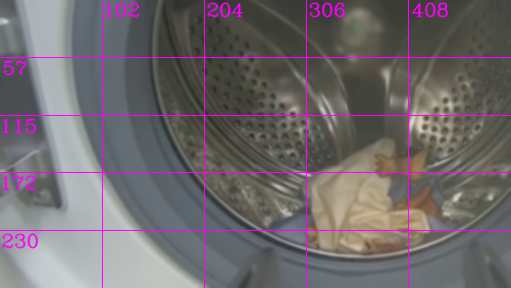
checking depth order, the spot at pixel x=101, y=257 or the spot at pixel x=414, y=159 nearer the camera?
the spot at pixel x=101, y=257
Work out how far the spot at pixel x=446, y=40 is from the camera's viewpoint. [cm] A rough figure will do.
51 cm
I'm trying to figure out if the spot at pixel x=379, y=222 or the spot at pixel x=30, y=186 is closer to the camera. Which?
the spot at pixel x=30, y=186
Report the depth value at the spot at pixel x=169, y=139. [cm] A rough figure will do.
33 cm
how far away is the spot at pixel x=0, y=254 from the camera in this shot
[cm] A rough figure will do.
32 cm
